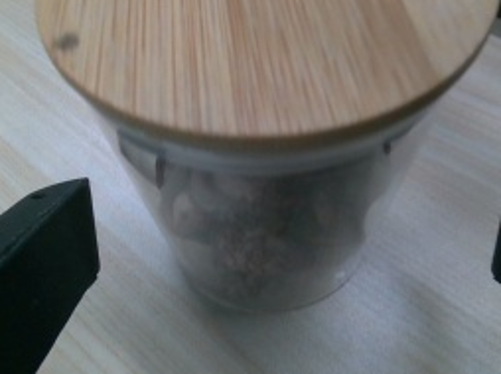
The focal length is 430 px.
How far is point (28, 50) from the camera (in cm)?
18.1
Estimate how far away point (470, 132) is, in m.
0.150
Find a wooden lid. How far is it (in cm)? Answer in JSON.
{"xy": [249, 40], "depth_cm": 5.4}
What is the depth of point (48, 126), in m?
0.159
